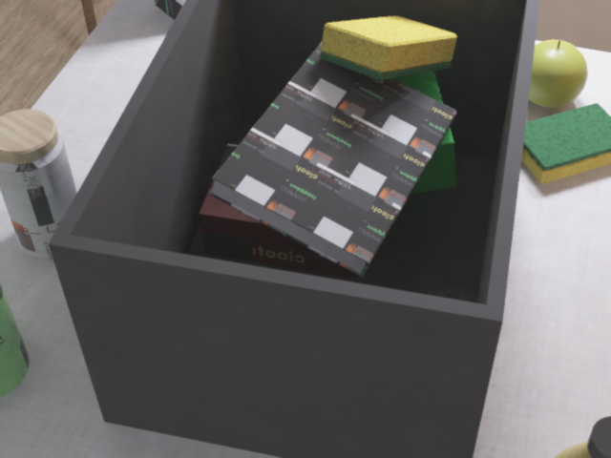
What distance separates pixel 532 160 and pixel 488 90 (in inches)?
3.71

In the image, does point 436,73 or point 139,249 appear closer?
point 139,249

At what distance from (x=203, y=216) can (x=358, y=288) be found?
304 millimetres

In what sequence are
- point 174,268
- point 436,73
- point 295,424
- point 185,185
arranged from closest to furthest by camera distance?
point 174,268 → point 295,424 → point 185,185 → point 436,73

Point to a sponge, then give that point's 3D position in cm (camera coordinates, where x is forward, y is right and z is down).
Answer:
(567, 143), at (98.4, 27.1, -8.8)

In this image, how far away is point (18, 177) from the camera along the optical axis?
83.3cm

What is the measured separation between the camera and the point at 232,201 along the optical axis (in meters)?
0.720

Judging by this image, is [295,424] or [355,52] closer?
[295,424]

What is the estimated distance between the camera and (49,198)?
0.860 metres

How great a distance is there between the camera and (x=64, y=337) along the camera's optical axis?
855 millimetres

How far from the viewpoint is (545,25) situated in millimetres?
1324

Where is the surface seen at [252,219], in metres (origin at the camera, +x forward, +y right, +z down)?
(0.866, -0.048, -0.008)

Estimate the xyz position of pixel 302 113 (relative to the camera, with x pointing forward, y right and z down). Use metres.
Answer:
(0.771, -0.003, -0.094)

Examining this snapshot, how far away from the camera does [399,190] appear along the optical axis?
744 millimetres

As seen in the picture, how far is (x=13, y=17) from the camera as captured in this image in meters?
2.829

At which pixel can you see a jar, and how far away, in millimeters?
(34, 177), 836 millimeters

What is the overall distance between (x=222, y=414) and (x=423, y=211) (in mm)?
322

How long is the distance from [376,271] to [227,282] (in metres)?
0.303

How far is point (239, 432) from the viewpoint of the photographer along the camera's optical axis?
0.755m
